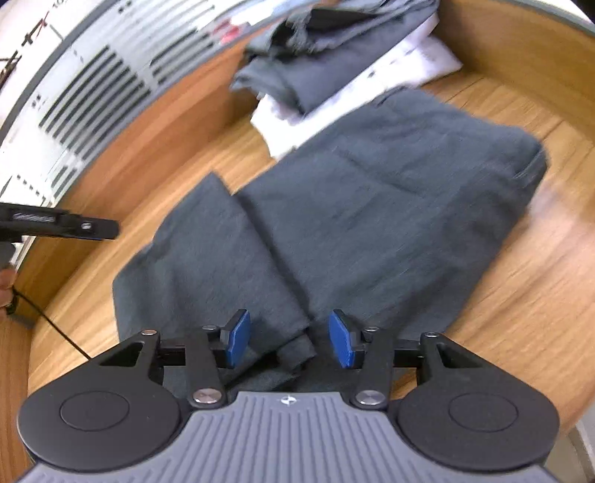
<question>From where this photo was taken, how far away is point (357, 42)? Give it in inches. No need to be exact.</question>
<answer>8 inches</answer>
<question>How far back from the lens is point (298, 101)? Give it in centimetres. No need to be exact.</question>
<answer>24 centimetres</answer>
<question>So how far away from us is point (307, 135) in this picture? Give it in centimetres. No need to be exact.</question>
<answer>28 centimetres</answer>
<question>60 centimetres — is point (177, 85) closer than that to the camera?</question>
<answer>Yes</answer>
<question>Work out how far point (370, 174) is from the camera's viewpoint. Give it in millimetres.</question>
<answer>191 millimetres</answer>
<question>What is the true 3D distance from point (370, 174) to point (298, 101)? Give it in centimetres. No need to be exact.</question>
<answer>12 centimetres</answer>
